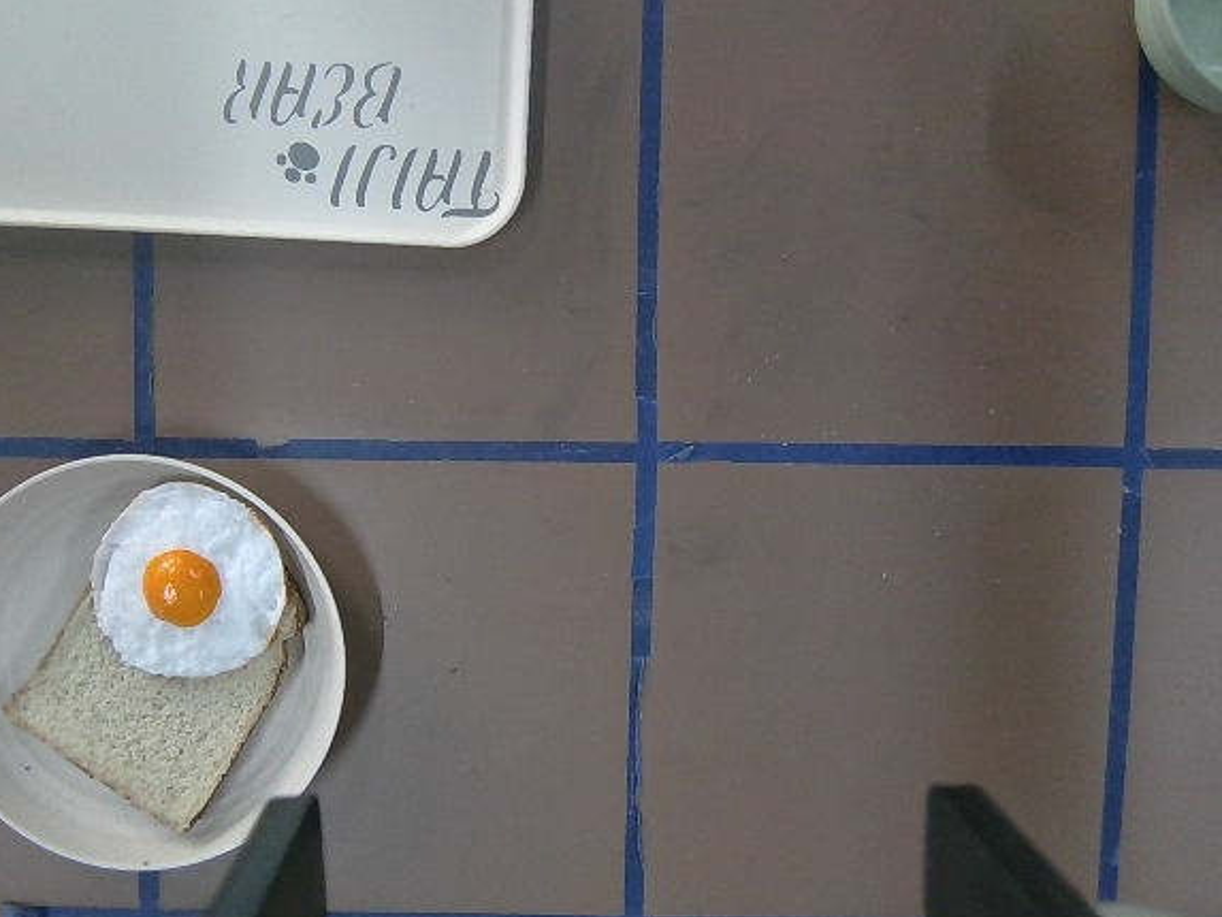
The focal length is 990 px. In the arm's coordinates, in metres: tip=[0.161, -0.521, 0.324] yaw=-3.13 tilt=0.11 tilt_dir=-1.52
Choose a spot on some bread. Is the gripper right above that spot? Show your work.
Bread: pixel (163, 741)
Where the gripper would land: (575, 571)
Offset right in the image: about -0.199 m
Offset up in the image: about -0.077 m
Image right, in the arm's axes = (cos(yaw), sin(yaw)) = (cos(-3.13), sin(-3.13)) = (-1.000, -0.012)
Image up, in the arm's axes = (-sin(yaw), cos(yaw)) = (0.012, -1.000)
Move = offset right * image right + offset up * image up = -0.199 * (-1.000, -0.012) + (-0.077) * (0.012, -1.000) = (0.198, 0.079) m
Goal = tip + move = (0.161, -0.521) + (0.198, 0.079) = (0.359, -0.442) m
Distance to move = sqrt(0.198^2 + 0.079^2) = 0.213 m
Lined up (within 0.02 m)? 0.213 >= 0.02, so no
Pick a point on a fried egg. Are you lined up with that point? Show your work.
Fried egg: pixel (186, 581)
Where the gripper would land: (575, 571)
Offset right in the image: about -0.179 m
Offset up in the image: about 0.002 m
Image right, in the arm's axes = (cos(yaw), sin(yaw)) = (cos(-3.13), sin(-3.13)) = (-1.000, -0.012)
Image up, in the arm's axes = (-sin(yaw), cos(yaw)) = (0.012, -1.000)
Move = offset right * image right + offset up * image up = -0.179 * (-1.000, -0.012) + 0.002 * (0.012, -1.000) = (0.179, 0.000) m
Goal = tip + move = (0.161, -0.521) + (0.179, 0.000) = (0.340, -0.521) m
Distance to move = sqrt(0.179^2 + 0.000^2) = 0.179 m
Lined up (within 0.02 m)? 0.179 >= 0.02, so no
